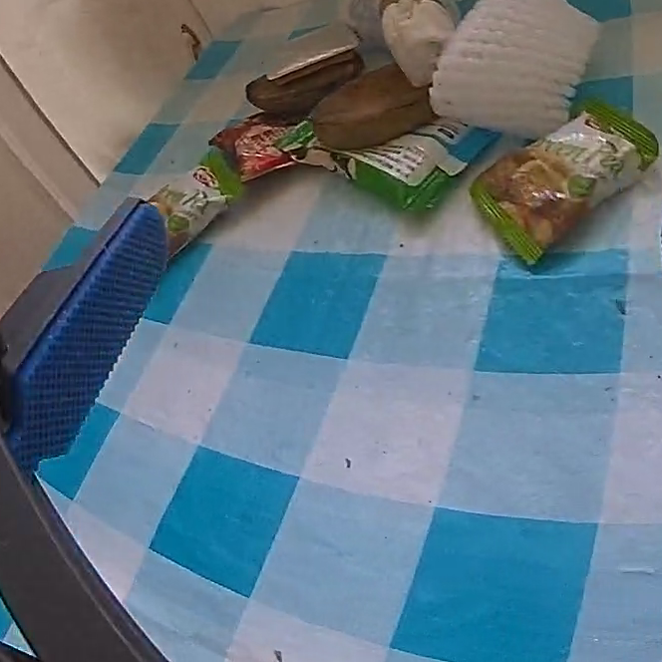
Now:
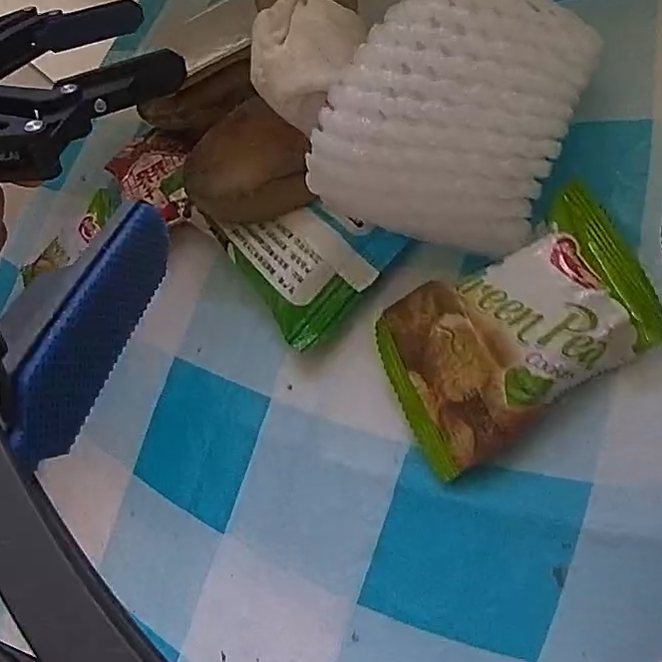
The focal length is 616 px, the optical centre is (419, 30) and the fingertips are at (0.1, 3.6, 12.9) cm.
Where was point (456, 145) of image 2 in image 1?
[522, 73]
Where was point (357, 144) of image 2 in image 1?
[463, 73]
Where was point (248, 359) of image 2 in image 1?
[363, 238]
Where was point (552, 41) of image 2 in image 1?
[575, 21]
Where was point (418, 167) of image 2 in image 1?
[500, 87]
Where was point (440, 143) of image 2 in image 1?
[513, 72]
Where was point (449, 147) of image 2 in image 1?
[518, 74]
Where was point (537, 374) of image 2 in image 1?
[587, 176]
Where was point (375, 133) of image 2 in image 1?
[474, 66]
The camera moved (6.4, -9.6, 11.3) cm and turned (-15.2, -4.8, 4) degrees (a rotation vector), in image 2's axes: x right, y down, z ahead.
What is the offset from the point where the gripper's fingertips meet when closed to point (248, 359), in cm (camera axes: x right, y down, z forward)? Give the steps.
In image 1: (363, 238)
Lens distortion: too large to triangulate
Depth by eye ≈ 19.5 cm
Right of the camera ≈ -6.2 cm
Down from the camera ≈ 11.9 cm
From the fingertips = (right, down, depth) − fingertips = (-6.2, 11.9, 19.5) − (0.1, 3.6, 12.9) = (-6.3, 8.3, 6.6) cm
Between the fingers? no
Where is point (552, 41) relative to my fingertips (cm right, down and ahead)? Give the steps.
In image 1: (575, 21)
Lens distortion: small
Corrected for the turn = (575, 21) rotated by (15.2, 4.8, -4) degrees = (633, -163)
Disparity in y = -163 − 41 = -204 px
Pixels from centre = -163 − 30 = -193 px
Depth = (focal length × move down − pixels from centre × move ahead) ÷ disparity = (616 × (-9.6) − (-193) × 11.3) ÷ (-204) = (-5913.6 − (-2180.9)) ÷ (-204) = -3732.7 ÷ (-204) = 18.3 cm
Right of the camera = (x − centre x) × depth ÷ focal length = (552 − 419) × 18.3 ÷ 616 = 4.0 cm
Down from the camera = (y − centre y) × depth ÷ focal length = (41 − 30) × 18.3 ÷ 616 = 0.3 cm
From the fingertips = (right, down, depth) − fingertips = (4.0, 0.3, 18.3) − (0.1, 3.6, 12.9) = (3.9, -3.3, 5.4) cm
Between the fingers? no
